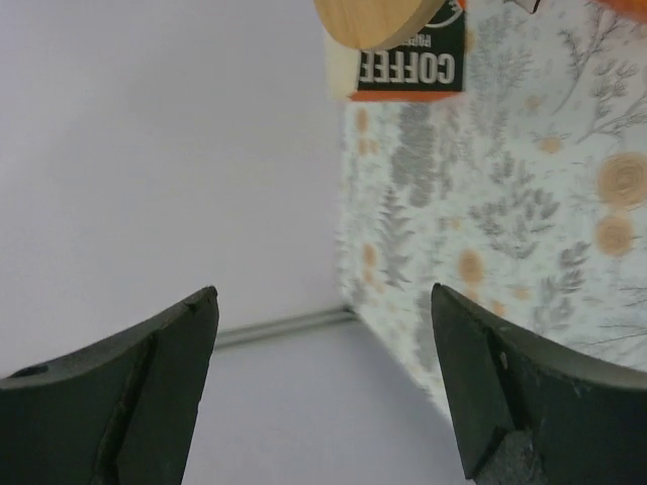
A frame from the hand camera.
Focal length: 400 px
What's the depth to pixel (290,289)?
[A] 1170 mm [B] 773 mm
B
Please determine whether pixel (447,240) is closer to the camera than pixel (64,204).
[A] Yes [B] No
A
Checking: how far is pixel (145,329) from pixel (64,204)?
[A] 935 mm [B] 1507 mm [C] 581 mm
C
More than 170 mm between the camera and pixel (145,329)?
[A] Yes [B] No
B
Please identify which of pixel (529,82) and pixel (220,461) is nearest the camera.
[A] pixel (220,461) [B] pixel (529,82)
B
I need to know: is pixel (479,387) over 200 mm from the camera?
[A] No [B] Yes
A
